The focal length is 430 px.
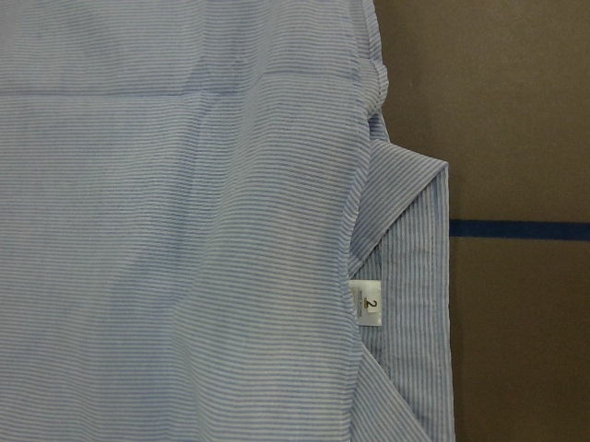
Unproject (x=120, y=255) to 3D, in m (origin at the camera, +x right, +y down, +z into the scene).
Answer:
(-0.116, 0.024, 0.282)

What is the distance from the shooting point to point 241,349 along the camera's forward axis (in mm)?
222

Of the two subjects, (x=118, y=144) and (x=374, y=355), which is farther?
(x=118, y=144)

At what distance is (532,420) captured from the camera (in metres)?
0.22

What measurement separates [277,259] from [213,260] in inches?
1.64

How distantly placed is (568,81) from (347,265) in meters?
0.16

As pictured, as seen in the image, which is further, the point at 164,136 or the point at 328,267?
the point at 164,136

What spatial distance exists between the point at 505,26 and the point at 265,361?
9.32 inches

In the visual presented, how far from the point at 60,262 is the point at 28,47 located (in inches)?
7.11

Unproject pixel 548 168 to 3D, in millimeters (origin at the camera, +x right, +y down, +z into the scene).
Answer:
(140, -28, 236)

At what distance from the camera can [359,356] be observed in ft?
0.76

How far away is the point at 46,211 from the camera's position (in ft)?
1.00

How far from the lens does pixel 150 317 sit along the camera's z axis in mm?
270

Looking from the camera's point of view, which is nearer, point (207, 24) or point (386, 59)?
point (386, 59)

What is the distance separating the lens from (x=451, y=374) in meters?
0.23

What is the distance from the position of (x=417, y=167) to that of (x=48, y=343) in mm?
268

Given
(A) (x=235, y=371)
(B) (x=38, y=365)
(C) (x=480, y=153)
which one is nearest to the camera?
(A) (x=235, y=371)

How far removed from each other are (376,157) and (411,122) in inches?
1.25

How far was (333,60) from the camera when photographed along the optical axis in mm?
245

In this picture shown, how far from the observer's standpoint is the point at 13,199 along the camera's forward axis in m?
0.31

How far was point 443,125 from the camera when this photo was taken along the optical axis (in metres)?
0.25

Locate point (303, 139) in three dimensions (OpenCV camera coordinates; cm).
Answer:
(0.4, -4.4, 23.4)

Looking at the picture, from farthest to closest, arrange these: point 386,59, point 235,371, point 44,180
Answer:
point 44,180 → point 386,59 → point 235,371
